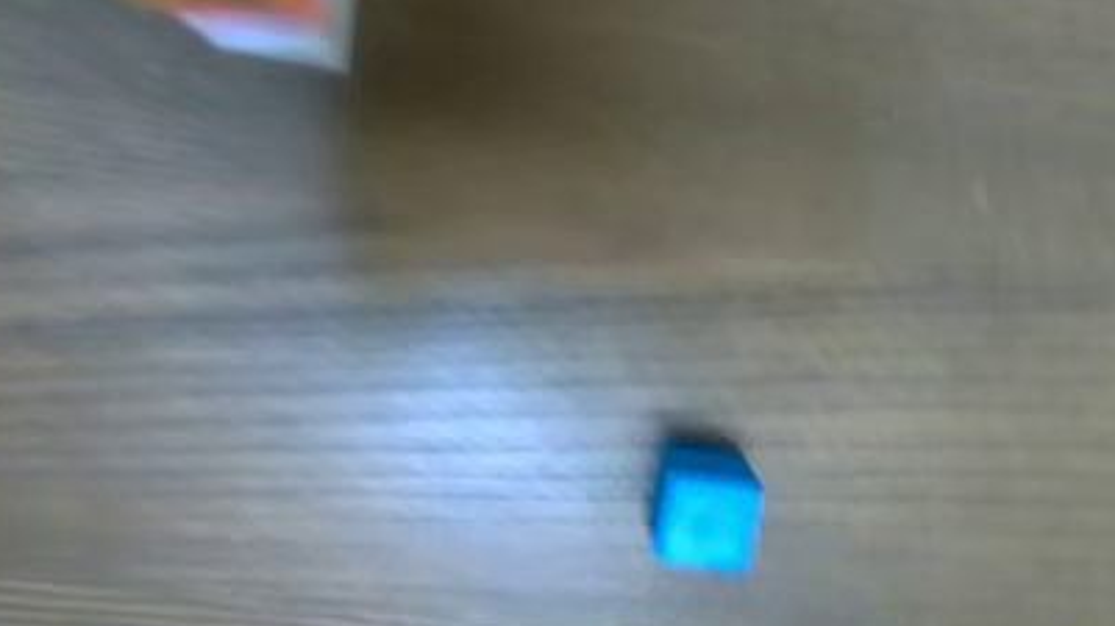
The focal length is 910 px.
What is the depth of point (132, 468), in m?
0.26
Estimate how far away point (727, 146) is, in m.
0.24
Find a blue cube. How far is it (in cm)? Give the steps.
Pixel: (707, 488)
Endpoints: (700, 573), (714, 445)
Size in pixels = √((714 - 700)² + (573 - 445)²) = 129 px
Actual size ≈ 3.7 cm
Distance = focal length × actual size / size in pixels = 910 × 3.7 / 129 = 26.1 cm
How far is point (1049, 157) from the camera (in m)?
0.24
